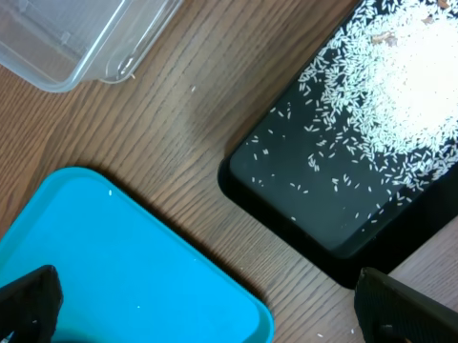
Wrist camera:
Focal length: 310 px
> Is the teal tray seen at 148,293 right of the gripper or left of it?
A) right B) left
B
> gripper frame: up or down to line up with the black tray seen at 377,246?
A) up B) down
B
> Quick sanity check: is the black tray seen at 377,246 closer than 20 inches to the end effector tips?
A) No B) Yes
B
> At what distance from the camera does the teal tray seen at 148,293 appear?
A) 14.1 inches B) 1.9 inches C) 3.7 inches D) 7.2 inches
A
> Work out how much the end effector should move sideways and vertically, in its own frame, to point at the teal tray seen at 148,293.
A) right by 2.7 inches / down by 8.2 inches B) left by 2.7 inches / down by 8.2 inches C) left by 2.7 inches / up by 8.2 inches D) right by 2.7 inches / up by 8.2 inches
B
